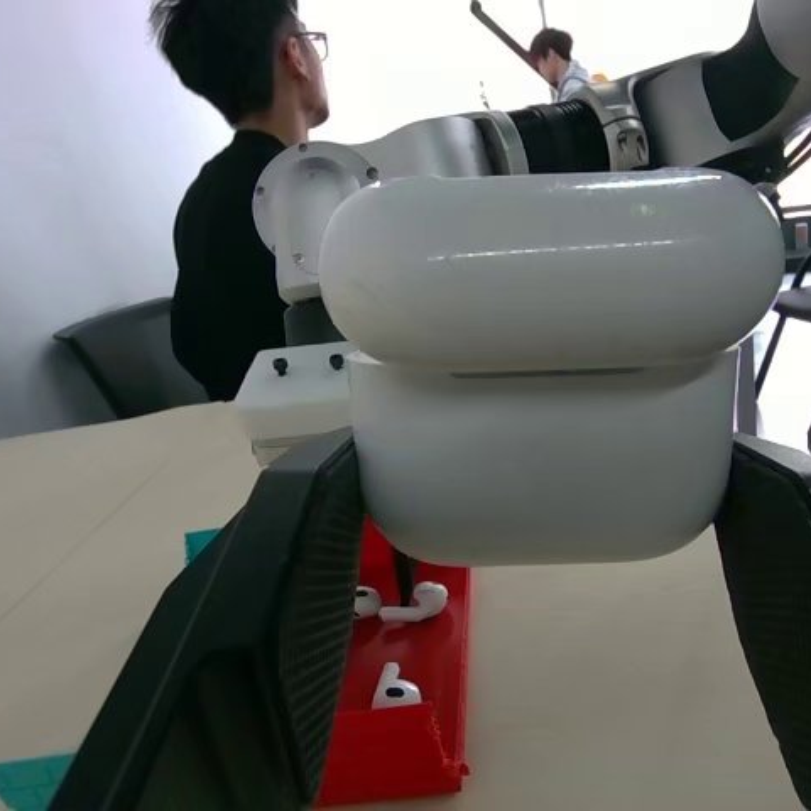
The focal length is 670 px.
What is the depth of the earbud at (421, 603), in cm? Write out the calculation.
Actual size ≈ 2.7 cm
Edges: (395, 621), (445, 587)
Size in the image = √((445 − 395)² + (621 − 587)²) = 60 px
Depth = focal length × actual size ÷ size in the image = 670 × 2.7 ÷ 60 = 30.2 cm
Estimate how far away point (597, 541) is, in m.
0.087
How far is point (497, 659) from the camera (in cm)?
29.0
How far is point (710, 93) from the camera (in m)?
0.302
